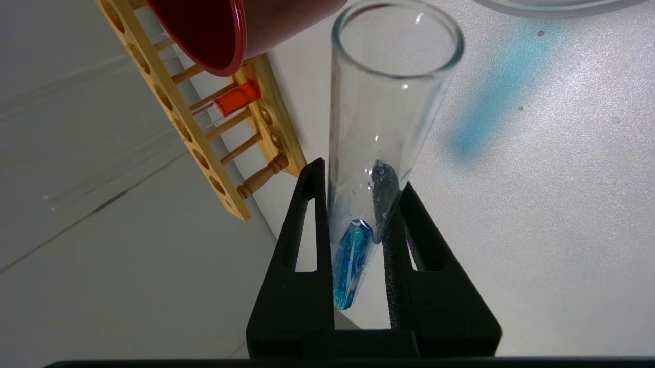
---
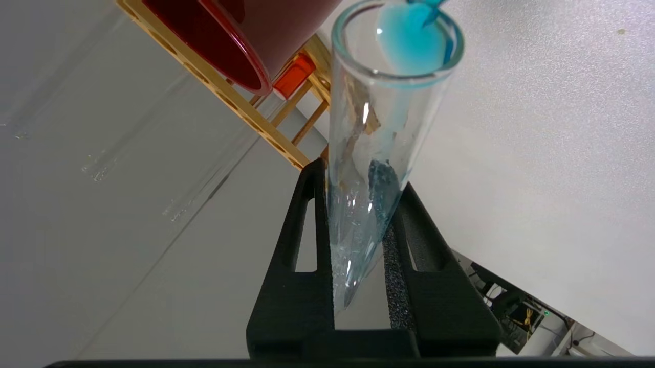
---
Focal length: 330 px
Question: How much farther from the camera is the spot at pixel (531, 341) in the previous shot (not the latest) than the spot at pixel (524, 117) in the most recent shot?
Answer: 69 mm

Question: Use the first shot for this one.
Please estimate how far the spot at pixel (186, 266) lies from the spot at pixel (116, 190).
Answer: roughly 175 mm

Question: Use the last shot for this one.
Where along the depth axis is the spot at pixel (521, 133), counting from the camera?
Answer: roughly 198 mm

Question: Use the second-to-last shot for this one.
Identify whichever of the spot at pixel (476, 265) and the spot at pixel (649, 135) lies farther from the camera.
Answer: the spot at pixel (476, 265)

